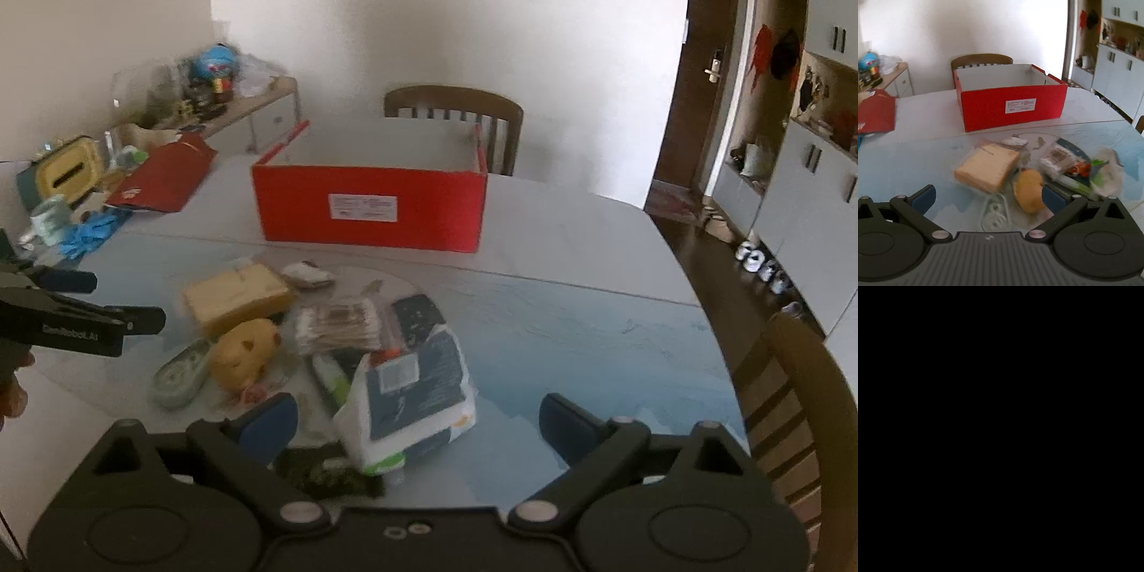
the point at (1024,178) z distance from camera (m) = 0.24
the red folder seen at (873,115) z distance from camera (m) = 0.40
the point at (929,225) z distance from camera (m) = 0.06
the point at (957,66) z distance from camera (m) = 1.09
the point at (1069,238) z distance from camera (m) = 0.05
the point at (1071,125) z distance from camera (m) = 0.44
